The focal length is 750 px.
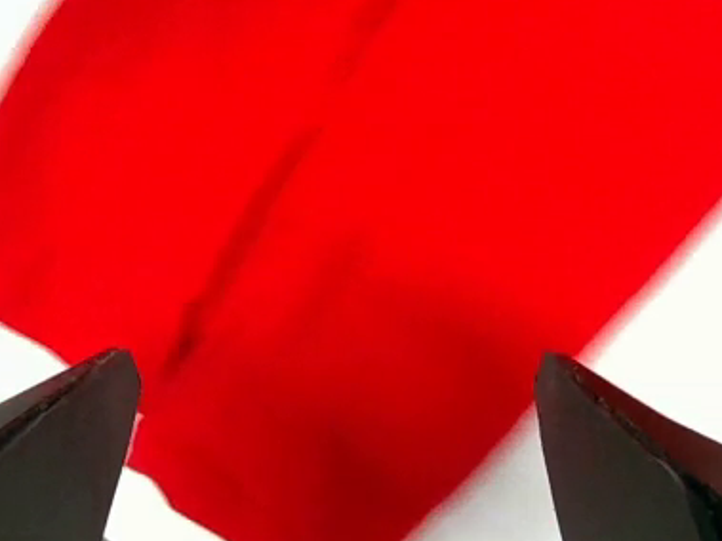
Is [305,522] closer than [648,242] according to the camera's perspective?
No

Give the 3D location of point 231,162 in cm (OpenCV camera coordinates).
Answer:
(-4.8, -4.0, 27.7)

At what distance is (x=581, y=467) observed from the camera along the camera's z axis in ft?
0.392

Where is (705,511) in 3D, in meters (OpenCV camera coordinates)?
(0.036, 0.025, 0.077)

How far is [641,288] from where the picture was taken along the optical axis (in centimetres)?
25.5

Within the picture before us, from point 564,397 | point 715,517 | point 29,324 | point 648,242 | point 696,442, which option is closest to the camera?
point 715,517

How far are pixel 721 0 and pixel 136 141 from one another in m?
0.209

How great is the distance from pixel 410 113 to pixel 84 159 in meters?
0.131

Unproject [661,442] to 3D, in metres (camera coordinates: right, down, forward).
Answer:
(0.039, 0.023, 0.096)

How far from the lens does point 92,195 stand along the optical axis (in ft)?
0.967

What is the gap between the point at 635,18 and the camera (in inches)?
9.40

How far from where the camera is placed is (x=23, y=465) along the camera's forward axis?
3.98 inches

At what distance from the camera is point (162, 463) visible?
299mm

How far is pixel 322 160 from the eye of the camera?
0.877ft

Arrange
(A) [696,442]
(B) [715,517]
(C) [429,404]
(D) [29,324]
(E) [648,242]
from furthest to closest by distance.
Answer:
(D) [29,324] > (C) [429,404] > (E) [648,242] > (A) [696,442] > (B) [715,517]

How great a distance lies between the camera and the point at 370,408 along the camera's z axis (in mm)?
282

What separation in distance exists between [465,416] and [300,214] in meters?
0.096

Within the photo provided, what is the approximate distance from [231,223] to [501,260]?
10.1 cm

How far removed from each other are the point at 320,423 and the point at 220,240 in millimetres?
80

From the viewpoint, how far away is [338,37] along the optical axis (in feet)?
0.847

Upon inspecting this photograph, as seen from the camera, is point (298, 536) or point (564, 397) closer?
point (564, 397)

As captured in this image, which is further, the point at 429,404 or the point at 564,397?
the point at 429,404

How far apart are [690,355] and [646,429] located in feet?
0.577
